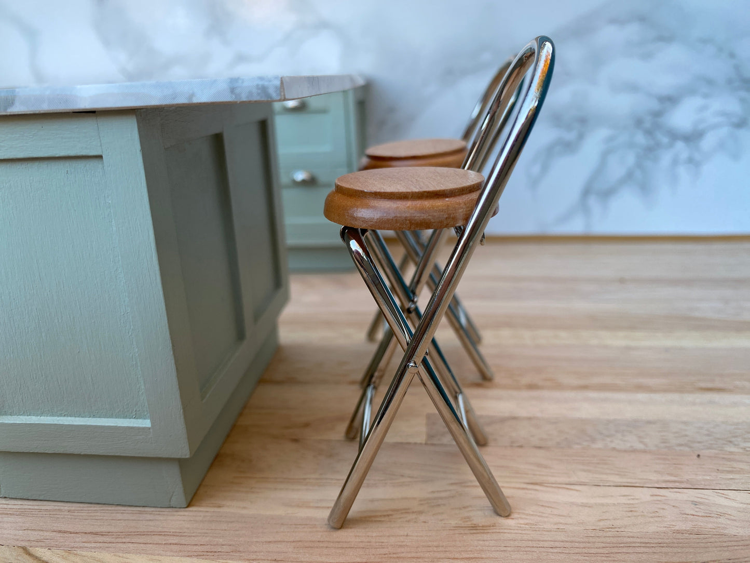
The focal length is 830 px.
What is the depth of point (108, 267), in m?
0.15
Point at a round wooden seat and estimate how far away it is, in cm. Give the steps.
Position in the image: (404, 198)
Edges: (326, 202), (478, 193)
Size in the image = sqrt((478 - 326)^2 + (202 - 193)^2) = 152 px
Real size ≈ 2.6 cm
Distance from the camera = focal length * real size / size in the image = 830 * 2.6 / 152 = 14.2 cm
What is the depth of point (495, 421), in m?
0.20
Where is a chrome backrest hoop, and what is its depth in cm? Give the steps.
Position in the image: (495, 179)
Edges: (406, 369), (547, 37)
Size in the image = sqrt((547 - 406)^2 + (369 - 37)^2) = 361 px
Real size ≈ 6.2 cm
Distance from the camera = focal length * real size / size in the image = 830 * 6.2 / 361 = 14.3 cm
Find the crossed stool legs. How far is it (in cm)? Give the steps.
Position in the image: (405, 377)
Edges: (376, 231), (497, 512)
Size in the image = sqrt((497 - 376)^2 + (512 - 231)^2) = 306 px
Real size ≈ 5.7 cm
Distance from the camera = focal length * real size / size in the image = 830 * 5.7 / 306 = 15.5 cm
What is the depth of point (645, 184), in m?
0.34
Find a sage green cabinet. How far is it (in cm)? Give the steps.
Position in the image: (316, 171)
Edges: (307, 270), (325, 94)
Size in the image = sqrt((325 - 307)^2 + (270 - 94)^2) = 177 px
Real size ≈ 6.6 cm
Distance from the camera = focal length * real size / size in the image = 830 * 6.6 / 177 = 30.9 cm
